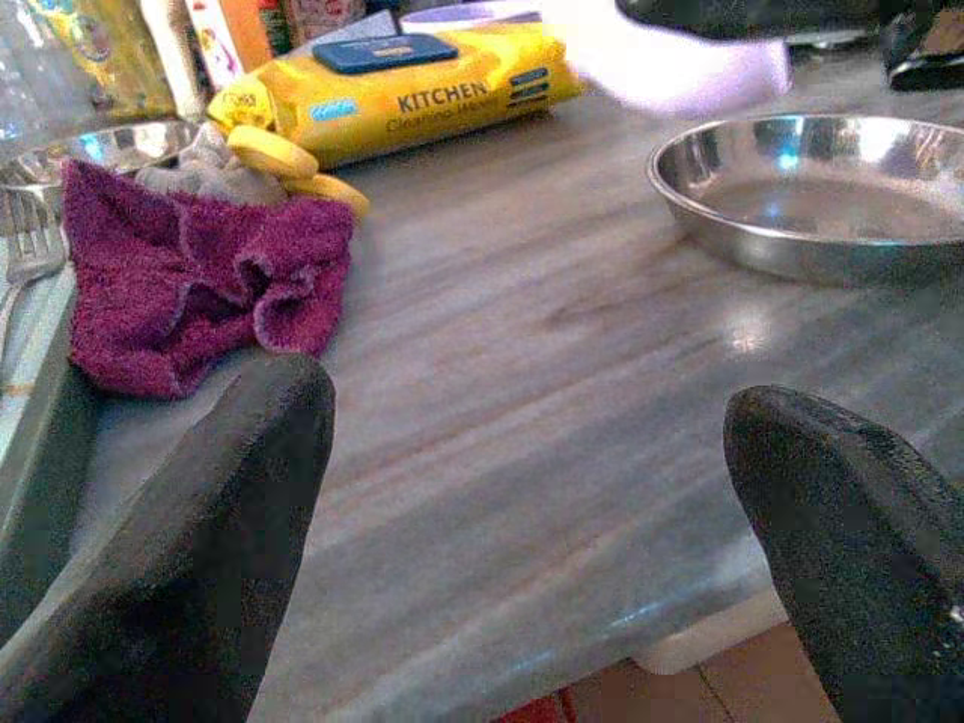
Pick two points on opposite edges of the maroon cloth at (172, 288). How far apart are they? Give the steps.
True span ≈ 10.0 cm
Edges: (76, 273), (339, 315)
Span in pixels = √((339 − 76)² + (315 − 273)²) = 266 px
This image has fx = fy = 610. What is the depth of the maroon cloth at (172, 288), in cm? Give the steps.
Depth = focal length × true span ÷ span in pixels = 610 × 10.0 ÷ 266 = 22.9 cm
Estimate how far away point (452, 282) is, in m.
0.258
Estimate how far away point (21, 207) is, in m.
0.349
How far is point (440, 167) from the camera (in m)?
0.369
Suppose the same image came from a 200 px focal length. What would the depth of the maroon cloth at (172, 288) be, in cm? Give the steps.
Depth = focal length × true span ÷ span in pixels = 200 × 10.0 ÷ 266 = 7.5 cm
